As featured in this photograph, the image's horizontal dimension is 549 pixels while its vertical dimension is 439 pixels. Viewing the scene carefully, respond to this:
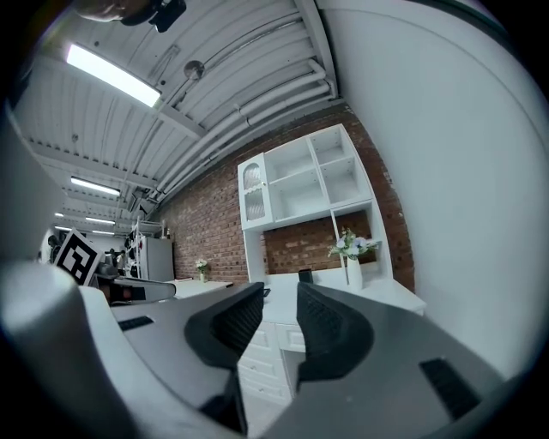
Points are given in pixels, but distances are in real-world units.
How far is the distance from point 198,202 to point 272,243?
1.499m

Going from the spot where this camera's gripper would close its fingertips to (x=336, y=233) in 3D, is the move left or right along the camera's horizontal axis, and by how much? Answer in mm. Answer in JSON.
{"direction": "right", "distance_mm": 370}

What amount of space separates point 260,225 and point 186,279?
1.632 meters

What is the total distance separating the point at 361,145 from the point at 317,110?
74.5cm

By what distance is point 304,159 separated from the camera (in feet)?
3.763

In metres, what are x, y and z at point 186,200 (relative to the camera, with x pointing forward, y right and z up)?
(2.136, -1.721, 0.366)

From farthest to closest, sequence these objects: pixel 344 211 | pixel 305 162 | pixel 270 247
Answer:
pixel 270 247
pixel 305 162
pixel 344 211

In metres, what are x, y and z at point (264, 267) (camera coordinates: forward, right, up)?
(1.258, -0.132, -0.481)

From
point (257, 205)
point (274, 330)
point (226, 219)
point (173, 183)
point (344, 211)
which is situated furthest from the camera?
point (173, 183)

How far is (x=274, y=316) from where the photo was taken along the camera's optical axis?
0.521m

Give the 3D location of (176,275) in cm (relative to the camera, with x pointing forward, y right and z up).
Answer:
(201.2, -196.3, -108.7)

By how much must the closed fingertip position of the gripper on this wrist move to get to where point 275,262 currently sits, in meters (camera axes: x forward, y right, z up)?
(1.107, -0.012, -0.366)

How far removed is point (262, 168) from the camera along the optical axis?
3.424ft

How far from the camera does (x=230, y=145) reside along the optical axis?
5.163 feet

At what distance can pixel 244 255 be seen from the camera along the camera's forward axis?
1.377 metres

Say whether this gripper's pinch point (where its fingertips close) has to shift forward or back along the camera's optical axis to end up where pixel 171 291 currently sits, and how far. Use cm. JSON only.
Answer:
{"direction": "forward", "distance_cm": 5.3}

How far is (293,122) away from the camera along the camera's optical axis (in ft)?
4.545

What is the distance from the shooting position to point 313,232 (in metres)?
1.106

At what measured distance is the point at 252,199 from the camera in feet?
3.443

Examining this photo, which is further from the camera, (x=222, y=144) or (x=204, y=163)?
(x=204, y=163)

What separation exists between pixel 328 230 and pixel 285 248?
424 mm

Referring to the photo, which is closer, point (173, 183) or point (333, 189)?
point (333, 189)

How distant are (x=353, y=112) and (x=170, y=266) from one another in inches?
143.12

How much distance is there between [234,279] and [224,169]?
5.004ft

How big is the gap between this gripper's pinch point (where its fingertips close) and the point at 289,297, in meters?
0.761

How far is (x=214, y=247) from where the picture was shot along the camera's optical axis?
160.5 cm
